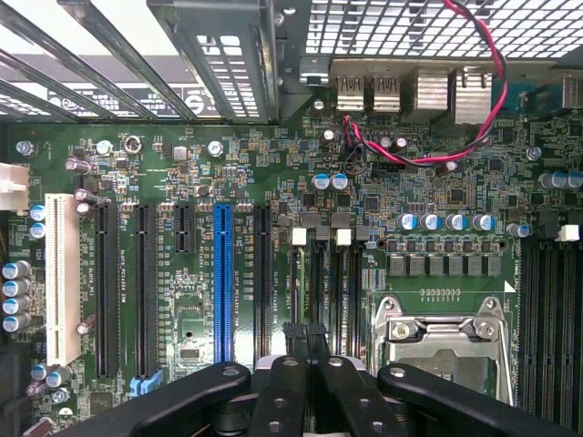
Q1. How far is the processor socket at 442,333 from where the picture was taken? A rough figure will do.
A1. approx. 19 cm

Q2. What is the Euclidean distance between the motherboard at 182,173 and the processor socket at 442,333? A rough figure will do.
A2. approx. 16 cm

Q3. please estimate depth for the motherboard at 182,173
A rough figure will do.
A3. approx. 19 cm

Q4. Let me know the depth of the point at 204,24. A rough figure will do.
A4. approx. 9 cm

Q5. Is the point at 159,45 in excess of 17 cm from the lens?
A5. no

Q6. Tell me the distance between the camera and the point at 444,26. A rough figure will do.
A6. approx. 13 cm

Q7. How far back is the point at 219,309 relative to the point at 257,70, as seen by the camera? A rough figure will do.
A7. approx. 7 cm

